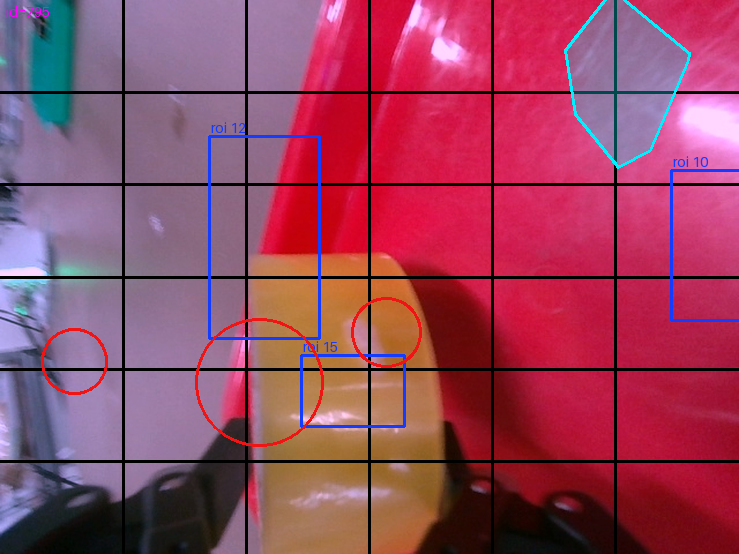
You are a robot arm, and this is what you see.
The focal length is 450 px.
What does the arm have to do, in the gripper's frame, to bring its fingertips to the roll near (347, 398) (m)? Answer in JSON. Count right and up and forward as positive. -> {"right_m": 0.004, "up_m": 0.034, "forward_m": -0.044}
